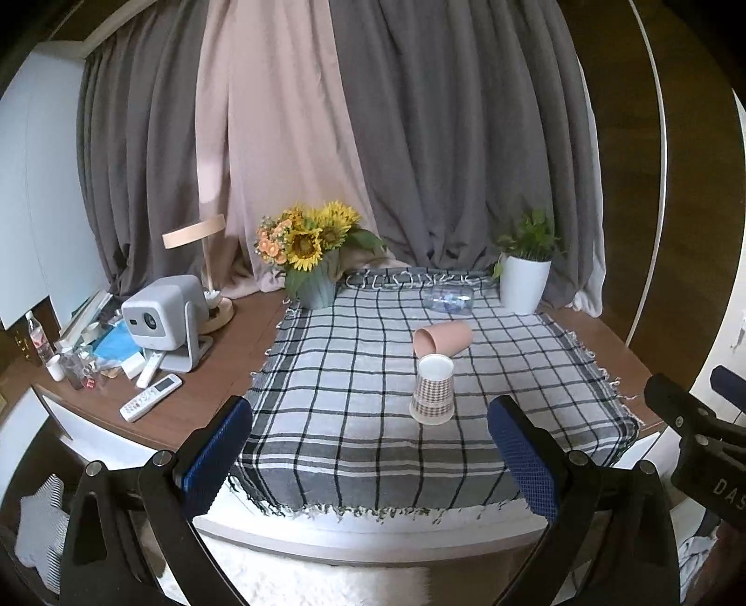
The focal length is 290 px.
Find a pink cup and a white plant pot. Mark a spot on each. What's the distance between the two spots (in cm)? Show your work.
Pink cup: pixel (443, 339), depth ≈ 51.5 cm
White plant pot: pixel (525, 285), depth ≈ 64.3 cm
Offset in the image plane ≈ 28.3 cm
Depth offset = 64.3 − 51.5 = 12.8 cm
Distance = √(offset in the image plane² + depth offset²) = √(28.3² + 12.8²) = 31.1 cm
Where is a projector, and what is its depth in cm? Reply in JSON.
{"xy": [163, 317], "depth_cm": 45.2}
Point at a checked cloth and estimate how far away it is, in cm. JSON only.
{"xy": [355, 373], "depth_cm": 52.9}
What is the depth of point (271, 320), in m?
0.729
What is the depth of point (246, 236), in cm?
77.7
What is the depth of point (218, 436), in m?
0.079
